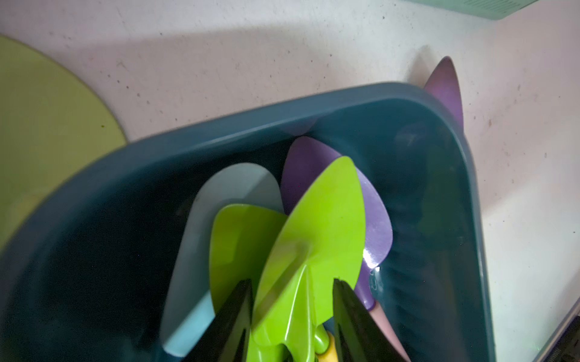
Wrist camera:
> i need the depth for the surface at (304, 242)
0.090 metres
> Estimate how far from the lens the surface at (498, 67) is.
0.203 metres
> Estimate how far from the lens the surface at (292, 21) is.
0.123 metres
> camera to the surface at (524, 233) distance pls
0.246 metres
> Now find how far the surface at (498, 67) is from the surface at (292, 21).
0.223 metres
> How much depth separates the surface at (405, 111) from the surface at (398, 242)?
0.065 metres
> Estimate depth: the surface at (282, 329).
0.093 metres
